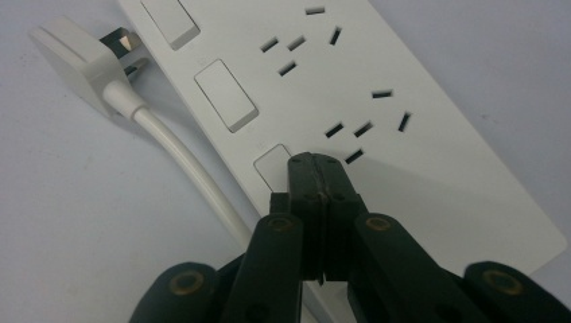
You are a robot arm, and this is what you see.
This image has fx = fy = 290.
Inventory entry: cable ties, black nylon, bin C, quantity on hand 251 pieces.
- Give me the range from the camera to pixel <392, 133>. (in inches)
- Around 4.4 inches
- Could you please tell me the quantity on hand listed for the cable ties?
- The quantity on hand is 251 pieces.
- Depth of pixel <198, 90> from the viewer, in inches?
- Around 4.7 inches
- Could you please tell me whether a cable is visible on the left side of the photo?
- Yes, a cable can be seen on the left side.
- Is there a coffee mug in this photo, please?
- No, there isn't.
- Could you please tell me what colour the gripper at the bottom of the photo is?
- The gripper is black.
- Would pixel <415, 15> be more than 10 inches from the camera in this shot? Return a boolean.
- False
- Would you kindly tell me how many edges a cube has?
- A cube has 12 edges.
- Tell me how far into the scene the power strip at <419, 154> sits, measured from the camera. (in inches)
- Around 4.3 inches
